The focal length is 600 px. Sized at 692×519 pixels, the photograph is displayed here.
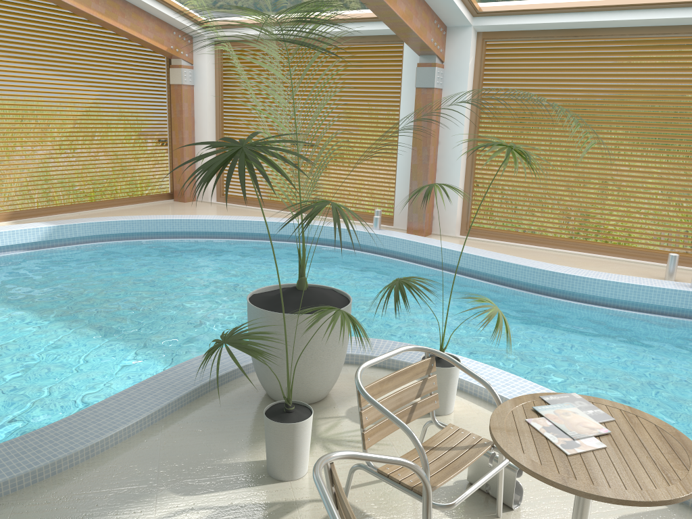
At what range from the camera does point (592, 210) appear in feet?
52.4

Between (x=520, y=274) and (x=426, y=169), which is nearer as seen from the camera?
(x=520, y=274)

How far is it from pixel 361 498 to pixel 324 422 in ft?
2.44

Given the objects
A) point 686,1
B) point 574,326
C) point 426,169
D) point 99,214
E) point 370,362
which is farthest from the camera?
point 99,214

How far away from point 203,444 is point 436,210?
6625 mm

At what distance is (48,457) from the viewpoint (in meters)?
2.96

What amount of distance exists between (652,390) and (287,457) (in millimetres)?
3267

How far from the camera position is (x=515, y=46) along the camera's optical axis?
8720mm

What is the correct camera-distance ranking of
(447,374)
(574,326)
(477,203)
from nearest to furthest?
(447,374), (574,326), (477,203)

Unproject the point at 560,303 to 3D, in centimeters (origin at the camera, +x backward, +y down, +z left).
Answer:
(-696, 51, -249)

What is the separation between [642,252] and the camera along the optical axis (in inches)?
320

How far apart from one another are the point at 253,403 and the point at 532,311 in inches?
153

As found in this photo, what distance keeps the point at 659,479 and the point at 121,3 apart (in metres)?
10.3

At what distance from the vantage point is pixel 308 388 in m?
3.64

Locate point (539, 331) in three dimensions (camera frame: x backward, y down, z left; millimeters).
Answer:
(-5994, 720, -1936)

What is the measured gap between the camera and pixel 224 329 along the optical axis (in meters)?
5.71

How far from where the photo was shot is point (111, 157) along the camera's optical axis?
1577 centimetres

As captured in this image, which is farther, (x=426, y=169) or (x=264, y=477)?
(x=426, y=169)

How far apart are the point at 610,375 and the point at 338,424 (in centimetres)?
269

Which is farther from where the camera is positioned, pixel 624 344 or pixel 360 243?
pixel 360 243

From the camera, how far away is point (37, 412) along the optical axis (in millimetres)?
4047

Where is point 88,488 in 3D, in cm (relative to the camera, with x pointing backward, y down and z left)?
(-285, 109, 123)

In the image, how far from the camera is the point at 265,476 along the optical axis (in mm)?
3003
